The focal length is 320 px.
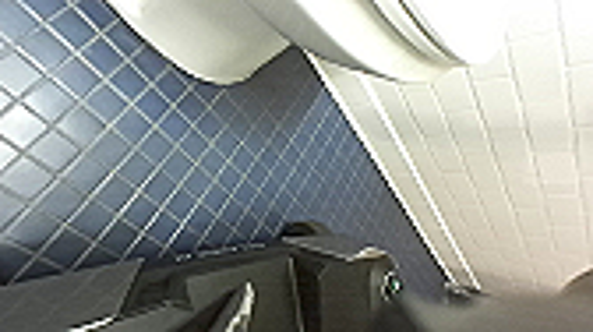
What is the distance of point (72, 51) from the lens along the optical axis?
48.1cm

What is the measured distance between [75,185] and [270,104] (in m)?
0.43

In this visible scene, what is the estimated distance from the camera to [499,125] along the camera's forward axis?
2.403 ft

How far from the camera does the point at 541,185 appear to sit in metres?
0.80

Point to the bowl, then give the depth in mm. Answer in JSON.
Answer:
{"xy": [220, 44], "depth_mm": 514}

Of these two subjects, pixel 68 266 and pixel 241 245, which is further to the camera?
pixel 241 245

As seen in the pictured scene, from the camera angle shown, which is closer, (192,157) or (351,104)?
(192,157)

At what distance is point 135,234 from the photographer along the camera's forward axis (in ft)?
1.77

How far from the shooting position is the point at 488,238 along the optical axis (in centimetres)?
109.4

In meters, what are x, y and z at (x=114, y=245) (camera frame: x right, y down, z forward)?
(-0.292, 0.116, 0.518)

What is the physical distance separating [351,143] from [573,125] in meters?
0.51

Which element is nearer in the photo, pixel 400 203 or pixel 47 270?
pixel 47 270

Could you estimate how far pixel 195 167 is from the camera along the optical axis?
617 millimetres

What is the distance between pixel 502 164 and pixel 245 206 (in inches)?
26.32

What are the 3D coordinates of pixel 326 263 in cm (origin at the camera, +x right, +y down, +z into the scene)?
(5.3, 13.5, 48.4)

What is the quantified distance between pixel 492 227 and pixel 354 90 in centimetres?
66.3

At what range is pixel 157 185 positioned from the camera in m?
0.57

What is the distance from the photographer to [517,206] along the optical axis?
90.7 centimetres
